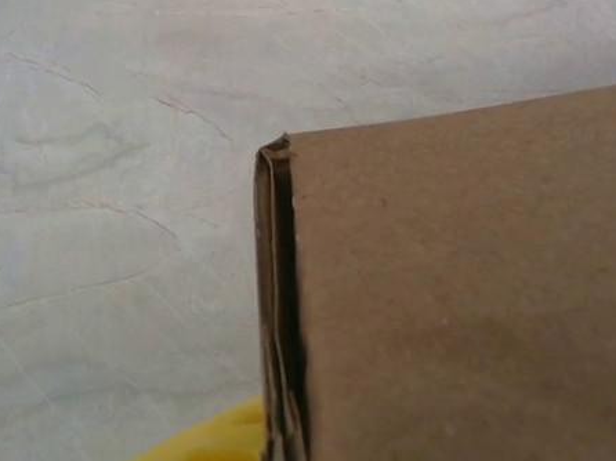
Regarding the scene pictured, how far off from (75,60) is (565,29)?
10.16 inches

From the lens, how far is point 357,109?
0.26m

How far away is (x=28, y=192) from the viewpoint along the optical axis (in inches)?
10.08

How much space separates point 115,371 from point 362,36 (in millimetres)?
198

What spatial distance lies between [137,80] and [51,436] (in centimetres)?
17.5

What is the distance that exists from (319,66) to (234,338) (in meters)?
0.14

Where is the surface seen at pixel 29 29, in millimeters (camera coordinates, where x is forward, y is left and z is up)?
(313, 162, 117)

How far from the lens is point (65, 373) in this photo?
21.2 cm

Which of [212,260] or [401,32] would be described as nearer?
[212,260]

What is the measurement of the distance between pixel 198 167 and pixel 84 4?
148 mm

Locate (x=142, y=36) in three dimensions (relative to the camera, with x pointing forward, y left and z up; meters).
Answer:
(0.298, 0.091, 0.107)

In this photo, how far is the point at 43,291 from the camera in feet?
0.76

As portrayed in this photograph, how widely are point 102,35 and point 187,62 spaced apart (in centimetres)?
5.9

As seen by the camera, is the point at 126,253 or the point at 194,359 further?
the point at 126,253

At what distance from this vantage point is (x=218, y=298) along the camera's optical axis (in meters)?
0.22

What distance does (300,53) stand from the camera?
27.8 cm

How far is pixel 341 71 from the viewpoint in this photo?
0.882ft

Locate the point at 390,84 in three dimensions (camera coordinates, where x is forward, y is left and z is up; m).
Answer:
(0.261, -0.040, 0.071)

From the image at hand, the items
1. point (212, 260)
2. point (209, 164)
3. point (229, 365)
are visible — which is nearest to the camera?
point (229, 365)

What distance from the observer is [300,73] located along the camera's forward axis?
0.27 metres

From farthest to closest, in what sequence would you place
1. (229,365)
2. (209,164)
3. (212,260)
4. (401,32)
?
(401,32) → (209,164) → (212,260) → (229,365)

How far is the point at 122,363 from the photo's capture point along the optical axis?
211mm

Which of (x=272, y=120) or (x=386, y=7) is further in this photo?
(x=386, y=7)
